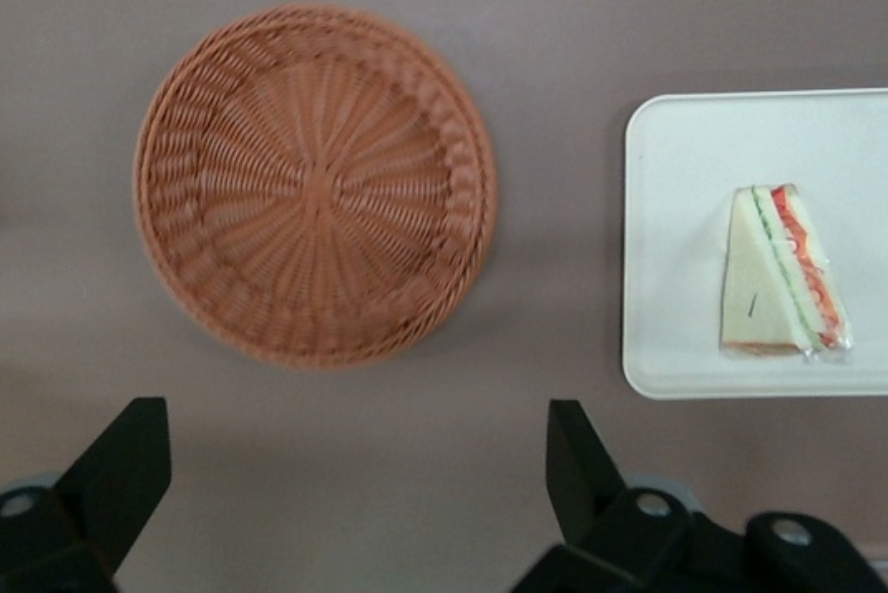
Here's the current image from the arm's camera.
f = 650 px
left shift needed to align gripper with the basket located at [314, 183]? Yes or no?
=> yes
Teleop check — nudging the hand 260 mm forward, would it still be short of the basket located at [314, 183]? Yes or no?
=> yes
